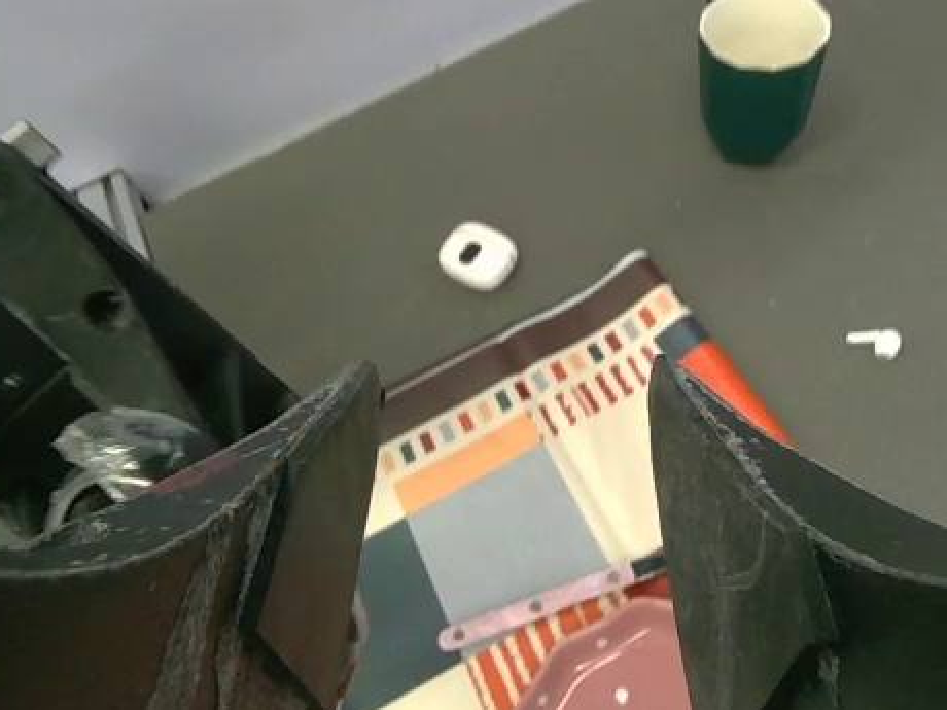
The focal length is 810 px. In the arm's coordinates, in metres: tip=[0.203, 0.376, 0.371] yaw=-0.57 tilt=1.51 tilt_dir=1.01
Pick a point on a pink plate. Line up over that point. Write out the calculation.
Pink plate: pixel (606, 694)
Where the gripper would land: (596, 688)
Gap right in the picture ≈ 0.006 m
Gap up in the picture ≈ -0.003 m
Picture right, in the arm's axes = (cos(yaw), sin(yaw)) = (cos(-0.57), sin(-0.57)) = (0.842, -0.540)
Picture up, in the arm's axes = (-sin(yaw), cos(yaw)) = (0.540, 0.842)
Move = gap right × picture right + gap up × picture up = 0.006 × (0.842, -0.540) + (-0.003) × (0.540, 0.842) = (0.003, -0.006) m
New position = tip + move = (0.203, 0.376) + (0.003, -0.006) = (0.206, 0.370) m
Length of the move = √(0.003² + (-0.006)²) = 0.007 m
Lined up before moving (within 0.02 m)? 0.007 < 0.02, so yes
